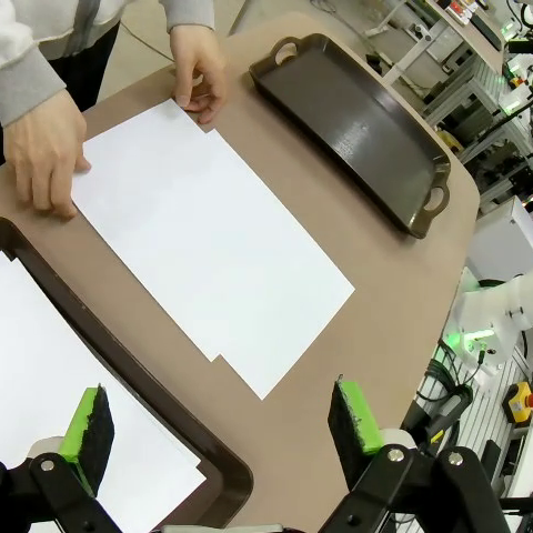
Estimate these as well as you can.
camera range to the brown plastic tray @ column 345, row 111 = 66 cm
